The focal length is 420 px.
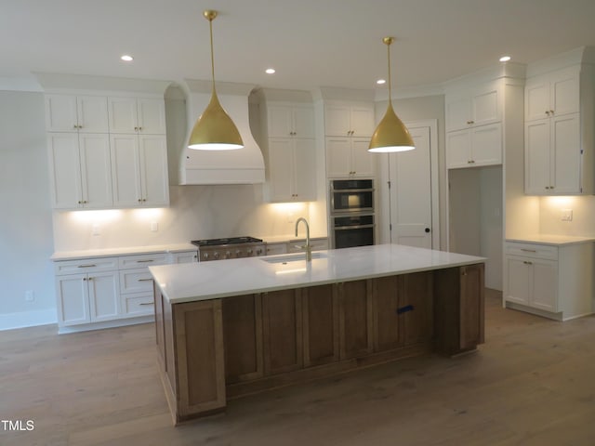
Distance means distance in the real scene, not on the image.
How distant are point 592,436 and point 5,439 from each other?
137 inches

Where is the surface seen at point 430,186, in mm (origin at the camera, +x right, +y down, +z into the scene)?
(1778, -490, 5547)

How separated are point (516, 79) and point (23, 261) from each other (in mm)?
6089

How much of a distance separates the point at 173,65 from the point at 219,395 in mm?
3290

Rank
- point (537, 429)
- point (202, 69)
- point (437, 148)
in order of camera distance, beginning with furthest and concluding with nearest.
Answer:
point (437, 148), point (202, 69), point (537, 429)

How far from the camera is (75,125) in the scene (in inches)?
183

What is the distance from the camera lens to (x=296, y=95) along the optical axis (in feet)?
18.2

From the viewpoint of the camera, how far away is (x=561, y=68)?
178 inches

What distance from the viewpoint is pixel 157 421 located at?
106 inches

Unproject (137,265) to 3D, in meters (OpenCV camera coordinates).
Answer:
(-1.83, 0.48, 4.74)

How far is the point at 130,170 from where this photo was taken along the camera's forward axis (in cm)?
491

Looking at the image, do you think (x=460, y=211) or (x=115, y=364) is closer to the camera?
(x=115, y=364)

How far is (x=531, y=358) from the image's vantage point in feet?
11.5

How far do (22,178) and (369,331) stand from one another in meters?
4.22

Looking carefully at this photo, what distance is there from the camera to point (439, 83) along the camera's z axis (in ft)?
17.6

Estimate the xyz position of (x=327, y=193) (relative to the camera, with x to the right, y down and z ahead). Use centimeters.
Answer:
(40, -39, 557)

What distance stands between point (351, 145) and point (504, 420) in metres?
3.90

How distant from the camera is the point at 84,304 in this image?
452 cm

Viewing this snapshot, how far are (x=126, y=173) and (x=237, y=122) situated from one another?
4.74ft

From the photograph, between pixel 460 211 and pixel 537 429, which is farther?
pixel 460 211

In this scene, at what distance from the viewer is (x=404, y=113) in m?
5.64

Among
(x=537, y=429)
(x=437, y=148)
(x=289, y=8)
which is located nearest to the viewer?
(x=537, y=429)

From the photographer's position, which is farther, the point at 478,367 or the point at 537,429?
the point at 478,367
